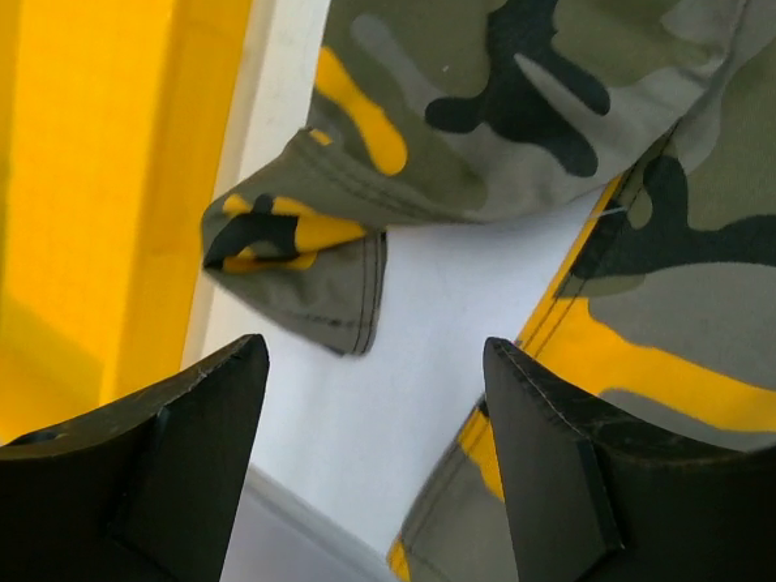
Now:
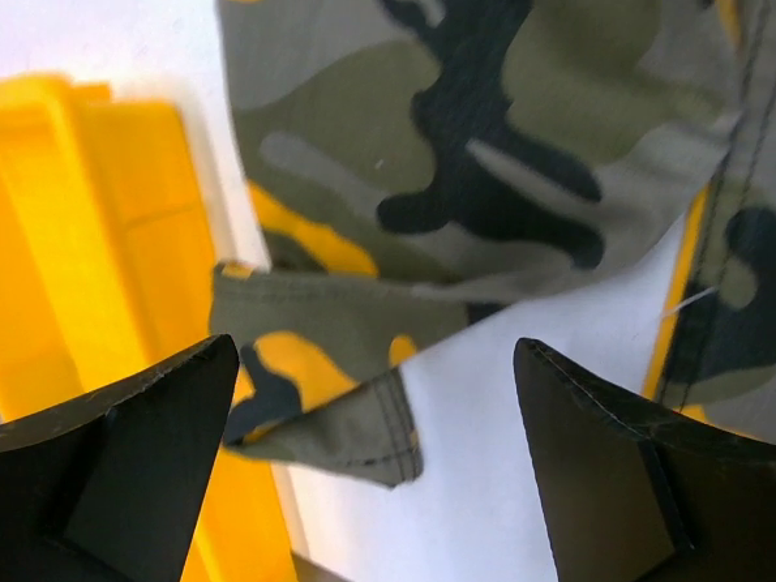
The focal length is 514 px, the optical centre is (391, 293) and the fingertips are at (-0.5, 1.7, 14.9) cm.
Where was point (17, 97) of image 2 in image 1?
out of view
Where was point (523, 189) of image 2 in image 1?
[550, 99]
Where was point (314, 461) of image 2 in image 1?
[286, 308]
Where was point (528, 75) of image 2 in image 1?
[574, 15]
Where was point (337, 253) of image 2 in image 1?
[378, 134]
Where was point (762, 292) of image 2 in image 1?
[653, 220]
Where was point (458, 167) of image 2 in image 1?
[504, 74]
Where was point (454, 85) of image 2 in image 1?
[516, 10]
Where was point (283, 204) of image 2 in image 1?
[350, 77]
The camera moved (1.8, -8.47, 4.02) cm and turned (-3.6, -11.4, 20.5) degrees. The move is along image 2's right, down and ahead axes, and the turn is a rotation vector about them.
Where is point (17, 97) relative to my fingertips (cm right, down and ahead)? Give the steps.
In image 1: out of view, so can't triangulate
Depth ≈ 20.5 cm
Right of the camera ≈ -15.2 cm
Down from the camera ≈ -7.9 cm
Offset = (right, down, depth) - fingertips = (-15.2, -7.9, 20.5) - (-0.5, 1.7, 14.9) = (-14.7, -9.6, 5.6) cm
Is that point where the fingertips would close? no
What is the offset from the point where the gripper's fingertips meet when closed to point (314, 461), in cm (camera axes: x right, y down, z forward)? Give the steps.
In image 1: (286, 308)
Lens distortion: small
Corrected for the turn = (286, 308) rotated by (3.6, 11.4, -20.5) degrees = (394, 293)
Shift in y = 293 - 461 = -168 px
Pixels from centre = 293 - 293 = 0 px
Depth = (focal length · move down - pixels from centre · move ahead) / shift = (514 · (-8.47) - 0 · 4.02) / (-168) = (-4353.58 - 0) / (-168) = -4353.58 / (-168) = 25.9 cm
Right of the camera = (x - centre x) · depth / focal length = (314 - 391) · 25.9 / 514 = -3.9 cm
Down from the camera = (y - centre y) · depth / focal length = (461 - 293) · 25.9 / 514 = 8.5 cm
Offset = (right, down, depth) - fingertips = (-3.9, 8.5, 25.9) - (-0.5, 1.7, 14.9) = (-3.4, 6.8, 11.0) cm
Is that point where the fingertips would close? no
